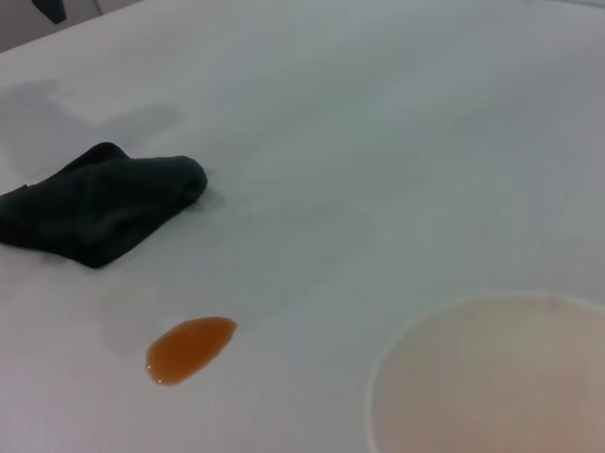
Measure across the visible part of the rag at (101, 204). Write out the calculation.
Real size ≈ 10.6 cm
Endpoints: (21, 247), (189, 158)
Apparent size = √((189 - 21)² + (247 - 158)²) = 190 px
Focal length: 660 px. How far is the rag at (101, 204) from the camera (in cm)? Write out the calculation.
Depth = focal length · real size / apparent size = 660 · 10.6 / 190 = 36.8 cm
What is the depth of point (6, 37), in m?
1.51
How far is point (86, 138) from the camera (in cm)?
49.3
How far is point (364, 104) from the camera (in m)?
0.47
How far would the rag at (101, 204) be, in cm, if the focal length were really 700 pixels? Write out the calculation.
Depth = focal length · real size / apparent size = 700 · 10.6 / 190 = 39.1 cm
